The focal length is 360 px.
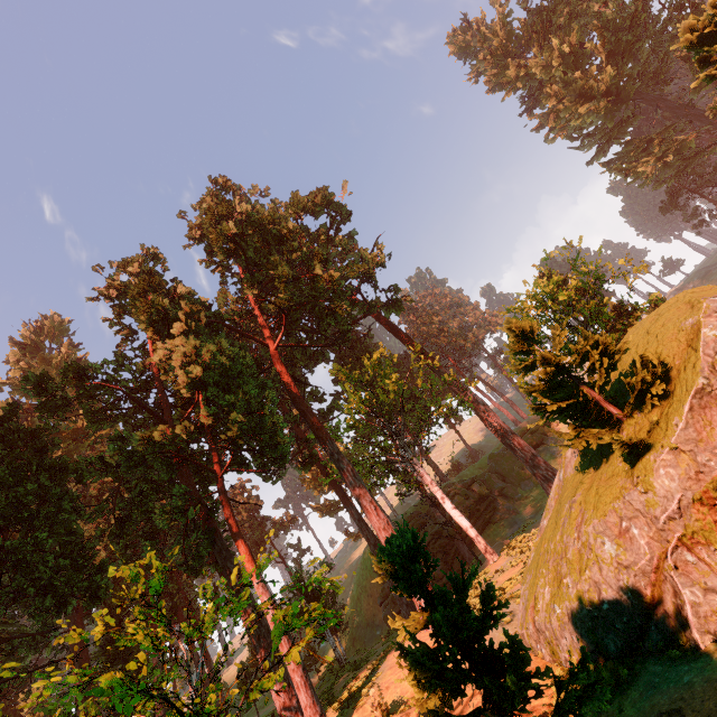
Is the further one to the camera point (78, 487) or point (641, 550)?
point (78, 487)

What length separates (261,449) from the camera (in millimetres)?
21328

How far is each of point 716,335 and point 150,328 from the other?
26864mm

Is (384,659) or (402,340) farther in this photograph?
(402,340)

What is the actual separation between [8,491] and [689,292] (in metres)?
30.6

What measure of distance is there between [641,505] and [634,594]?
60.2 inches

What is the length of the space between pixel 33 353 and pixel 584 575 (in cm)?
7691

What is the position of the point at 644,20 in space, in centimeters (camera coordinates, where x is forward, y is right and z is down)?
(4462, 3563, -4205)

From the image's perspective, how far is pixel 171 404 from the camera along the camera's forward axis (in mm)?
25594

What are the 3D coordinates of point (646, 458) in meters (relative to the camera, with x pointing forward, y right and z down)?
(6.97, 5.61, 1.95)

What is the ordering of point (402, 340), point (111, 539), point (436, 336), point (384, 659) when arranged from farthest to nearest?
point (436, 336), point (402, 340), point (111, 539), point (384, 659)

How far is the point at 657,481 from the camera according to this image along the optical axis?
6.60m

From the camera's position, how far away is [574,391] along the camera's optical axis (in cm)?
920

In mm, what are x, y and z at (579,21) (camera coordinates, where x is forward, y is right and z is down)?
(53969, 33309, -50680)

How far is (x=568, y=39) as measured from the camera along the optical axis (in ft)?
166

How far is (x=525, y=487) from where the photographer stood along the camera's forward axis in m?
38.2

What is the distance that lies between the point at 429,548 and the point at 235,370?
2595 cm

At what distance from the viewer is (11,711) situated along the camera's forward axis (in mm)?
52156

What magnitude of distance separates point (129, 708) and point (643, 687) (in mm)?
7274

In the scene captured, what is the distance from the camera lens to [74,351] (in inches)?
2248

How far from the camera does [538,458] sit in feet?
93.2

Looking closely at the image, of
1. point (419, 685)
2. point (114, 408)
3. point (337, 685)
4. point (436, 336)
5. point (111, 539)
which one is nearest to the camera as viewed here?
point (419, 685)

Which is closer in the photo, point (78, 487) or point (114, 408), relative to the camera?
point (114, 408)
